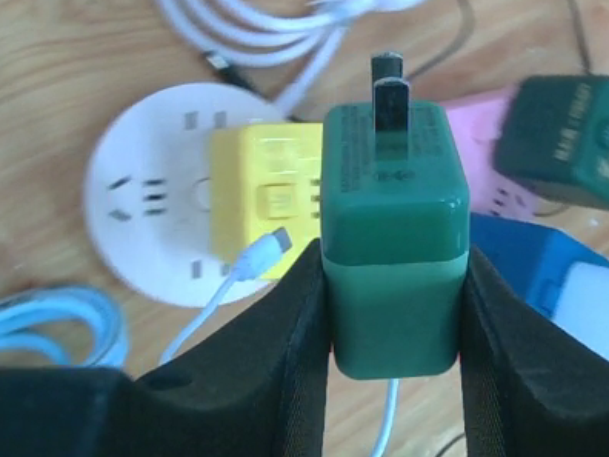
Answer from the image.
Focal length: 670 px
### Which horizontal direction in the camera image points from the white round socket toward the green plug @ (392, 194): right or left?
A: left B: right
B

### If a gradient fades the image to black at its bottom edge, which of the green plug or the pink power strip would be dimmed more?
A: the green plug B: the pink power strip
A

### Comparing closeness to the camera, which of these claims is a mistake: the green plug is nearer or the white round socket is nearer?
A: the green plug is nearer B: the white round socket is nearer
B

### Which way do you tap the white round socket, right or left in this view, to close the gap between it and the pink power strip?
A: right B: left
A

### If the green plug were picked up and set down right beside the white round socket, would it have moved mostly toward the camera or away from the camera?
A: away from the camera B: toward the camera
A

